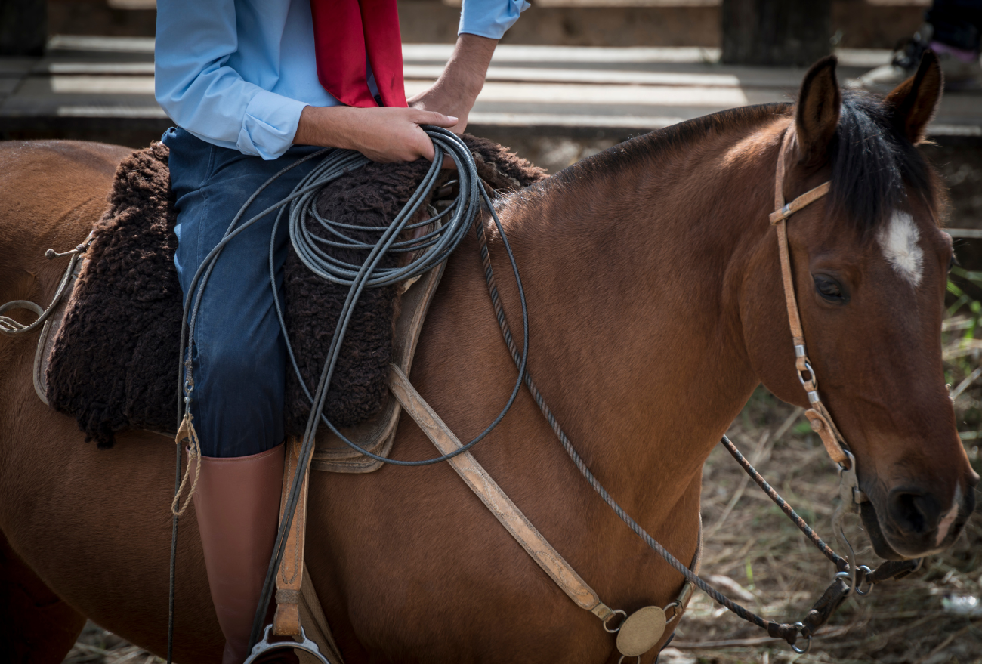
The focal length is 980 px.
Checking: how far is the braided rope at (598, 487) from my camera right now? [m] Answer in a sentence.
The distance from the camera to the braided rope at (598, 487) comes out to 1.46 metres.
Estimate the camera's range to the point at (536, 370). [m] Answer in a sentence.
Along the camera's viewing axis, the point at (536, 370) is 1.51 metres out.
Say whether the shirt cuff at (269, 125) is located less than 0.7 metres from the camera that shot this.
no
